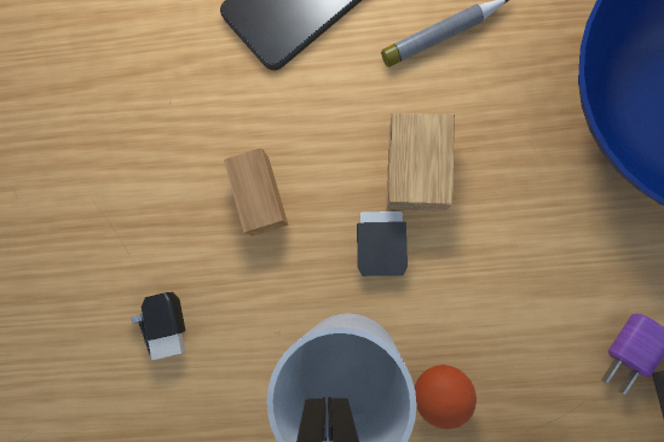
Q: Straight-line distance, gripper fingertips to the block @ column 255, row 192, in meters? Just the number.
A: 0.190
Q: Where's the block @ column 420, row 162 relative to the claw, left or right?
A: right
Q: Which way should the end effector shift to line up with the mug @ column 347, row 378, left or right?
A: right
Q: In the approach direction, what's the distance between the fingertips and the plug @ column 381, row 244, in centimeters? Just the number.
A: 16.8
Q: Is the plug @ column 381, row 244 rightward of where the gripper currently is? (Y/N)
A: Y
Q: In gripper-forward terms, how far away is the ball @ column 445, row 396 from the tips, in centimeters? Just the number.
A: 11.5
